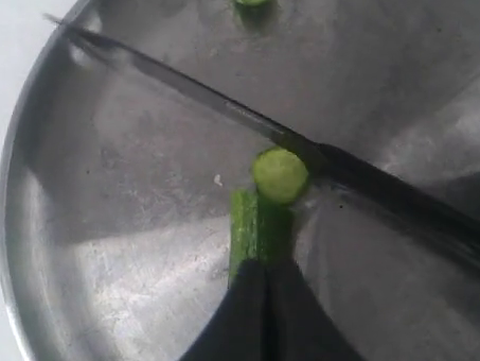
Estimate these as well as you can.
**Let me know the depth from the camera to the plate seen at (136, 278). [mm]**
Around 211 mm.

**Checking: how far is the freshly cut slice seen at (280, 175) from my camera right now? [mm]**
Around 204 mm.

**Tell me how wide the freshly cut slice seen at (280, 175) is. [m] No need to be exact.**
Around 0.02 m.

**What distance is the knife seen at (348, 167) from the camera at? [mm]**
Around 218 mm.

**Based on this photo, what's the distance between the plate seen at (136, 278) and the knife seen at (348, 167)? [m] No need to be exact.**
Around 0.10 m.

